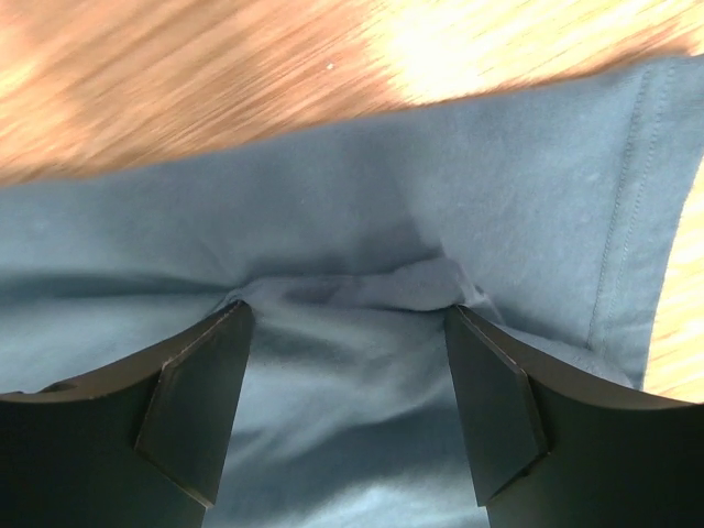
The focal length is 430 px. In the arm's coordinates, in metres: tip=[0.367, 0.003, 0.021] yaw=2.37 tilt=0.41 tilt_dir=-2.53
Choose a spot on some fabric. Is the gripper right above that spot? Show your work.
Fabric: at (526, 208)
Spot straight below the gripper: (345, 311)
Gap right in the image ≈ 0.061 m
Gap up in the image ≈ 0.035 m
Image right, in the arm's axes = (cos(yaw), sin(yaw)) = (cos(2.37), sin(2.37)) = (-0.717, 0.697)
Image up, in the arm's axes = (-sin(yaw), cos(yaw)) = (-0.697, -0.717)
Move = gap right · image right + gap up · image up = 0.061 · (-0.717, 0.697) + 0.035 · (-0.697, -0.717) = (-0.068, 0.017) m
Goal = tip + move = (0.367, 0.003) + (-0.068, 0.017) = (0.299, 0.020) m
Length of the move = √((-0.068)² + 0.017²) = 0.070 m
Lined up (within 0.02 m)? 0.070 ≥ 0.02, so no
